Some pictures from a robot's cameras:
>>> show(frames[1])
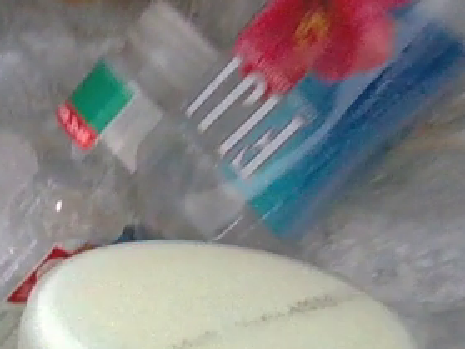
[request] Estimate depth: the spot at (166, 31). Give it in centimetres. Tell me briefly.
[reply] 23.0 centimeters or so.
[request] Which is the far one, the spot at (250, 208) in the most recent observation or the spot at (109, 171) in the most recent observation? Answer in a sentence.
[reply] The spot at (109, 171) in the most recent observation is further.
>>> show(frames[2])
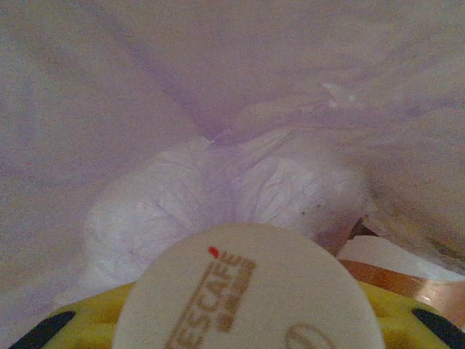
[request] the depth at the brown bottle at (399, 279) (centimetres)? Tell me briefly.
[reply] Close to 11.1 centimeters.
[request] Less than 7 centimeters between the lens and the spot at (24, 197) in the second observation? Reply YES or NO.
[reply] NO
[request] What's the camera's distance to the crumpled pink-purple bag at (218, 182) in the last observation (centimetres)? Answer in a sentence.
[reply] The crumpled pink-purple bag at (218, 182) in the last observation sits about 16.6 centimeters away.
